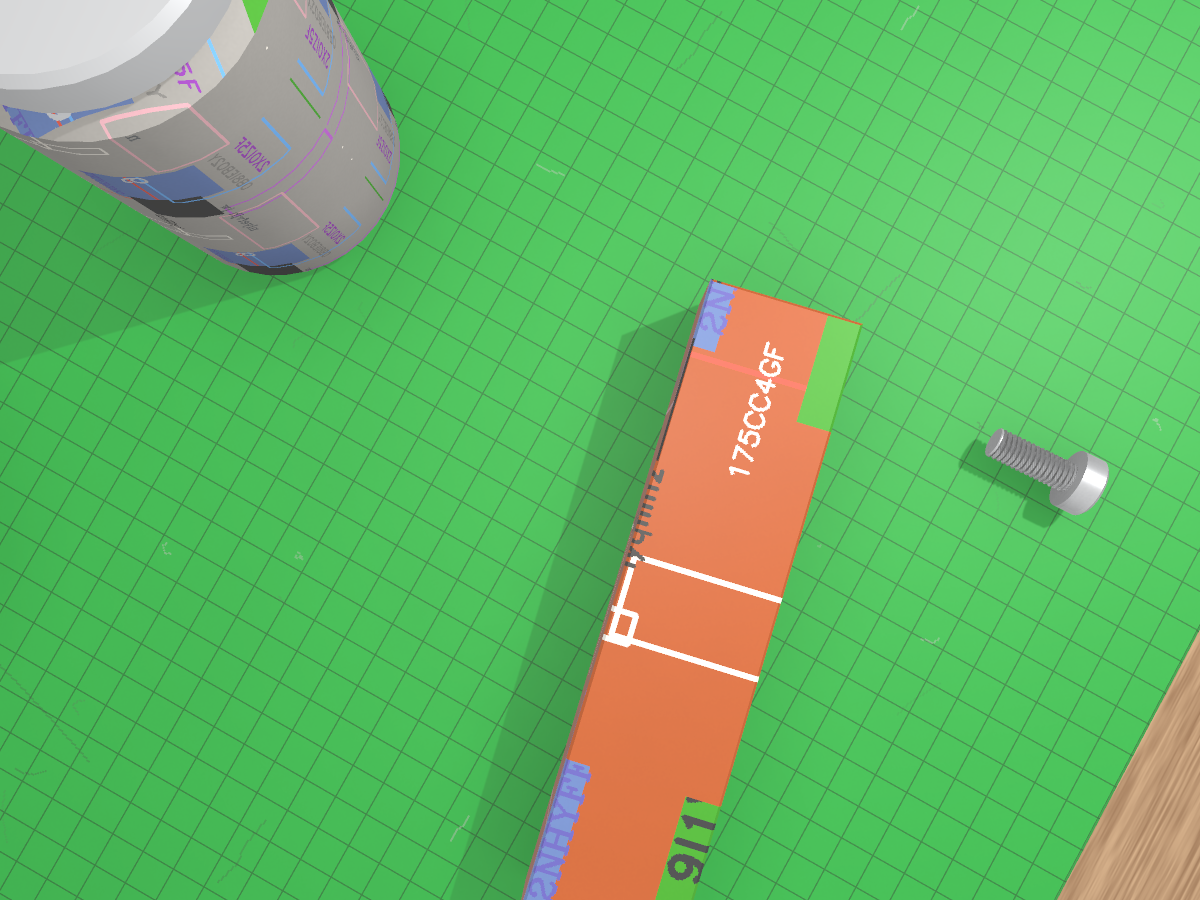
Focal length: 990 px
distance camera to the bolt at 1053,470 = 304mm.
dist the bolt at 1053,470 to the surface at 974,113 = 119mm.
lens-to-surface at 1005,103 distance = 323mm.
